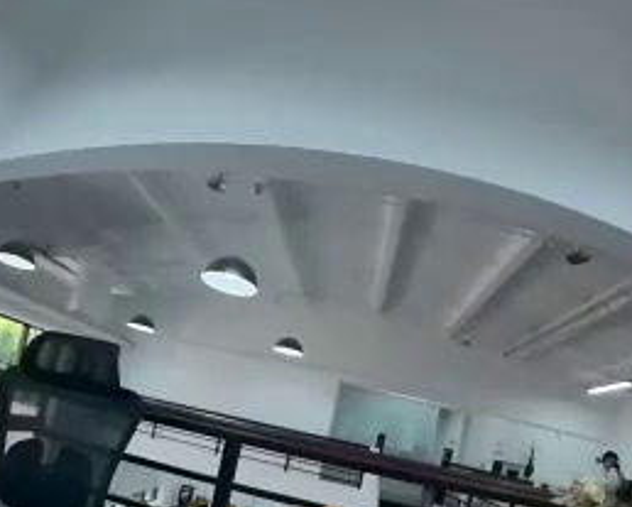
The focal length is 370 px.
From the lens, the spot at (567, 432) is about 17.6 ft away.
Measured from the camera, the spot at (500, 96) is 5.8 ft away.
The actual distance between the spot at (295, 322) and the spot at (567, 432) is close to 17.8 ft.
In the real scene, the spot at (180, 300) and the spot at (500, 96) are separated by 21.6 ft, point to point.
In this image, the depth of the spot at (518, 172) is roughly 5.0 ft.
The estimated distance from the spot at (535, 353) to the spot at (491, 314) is 4.1 ft.
